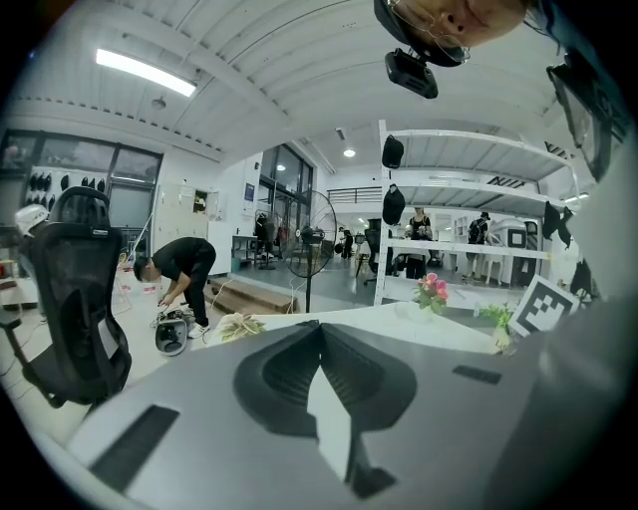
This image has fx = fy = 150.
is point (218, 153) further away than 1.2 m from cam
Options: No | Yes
Yes
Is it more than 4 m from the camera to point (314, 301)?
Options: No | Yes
No
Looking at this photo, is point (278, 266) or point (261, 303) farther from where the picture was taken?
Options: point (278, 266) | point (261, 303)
point (278, 266)
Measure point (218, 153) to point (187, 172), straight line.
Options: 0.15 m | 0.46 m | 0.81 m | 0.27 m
0.81 m
